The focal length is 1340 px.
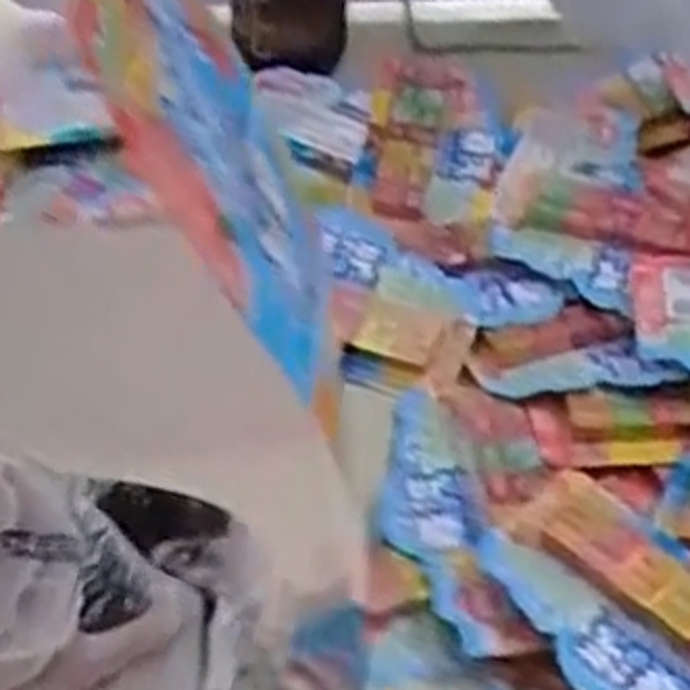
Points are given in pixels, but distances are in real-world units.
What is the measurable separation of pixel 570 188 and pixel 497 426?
153mm

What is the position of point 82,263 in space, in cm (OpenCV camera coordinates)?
(-12.2, -3.8, 62.5)

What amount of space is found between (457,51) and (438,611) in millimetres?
424

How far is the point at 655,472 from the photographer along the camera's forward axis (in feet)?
1.788

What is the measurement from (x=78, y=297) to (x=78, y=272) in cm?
1.2

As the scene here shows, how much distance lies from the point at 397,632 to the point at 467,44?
43.5 cm

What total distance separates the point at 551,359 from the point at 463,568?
12.4 cm

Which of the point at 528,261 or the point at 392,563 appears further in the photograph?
the point at 528,261

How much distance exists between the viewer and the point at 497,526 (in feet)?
1.677

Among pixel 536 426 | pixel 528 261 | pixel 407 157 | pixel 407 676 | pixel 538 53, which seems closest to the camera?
pixel 407 676

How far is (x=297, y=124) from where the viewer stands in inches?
28.28

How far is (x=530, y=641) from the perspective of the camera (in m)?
0.474

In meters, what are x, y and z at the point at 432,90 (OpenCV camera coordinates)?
(0.048, -0.139, 0.736)

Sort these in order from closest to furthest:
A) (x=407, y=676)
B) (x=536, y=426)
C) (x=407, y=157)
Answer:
(x=407, y=676) < (x=536, y=426) < (x=407, y=157)

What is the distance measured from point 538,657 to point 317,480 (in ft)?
0.522

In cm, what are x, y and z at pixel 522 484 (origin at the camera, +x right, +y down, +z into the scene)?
(6.9, 5.5, 52.3)

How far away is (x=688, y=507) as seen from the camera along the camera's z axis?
0.519 m

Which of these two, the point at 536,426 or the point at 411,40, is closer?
the point at 536,426

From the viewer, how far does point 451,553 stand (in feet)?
1.687

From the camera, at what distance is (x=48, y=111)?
75.1cm

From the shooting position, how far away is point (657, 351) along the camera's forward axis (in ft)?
1.862

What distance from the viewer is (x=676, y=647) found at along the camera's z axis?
1.516 ft

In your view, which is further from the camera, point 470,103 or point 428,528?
point 470,103
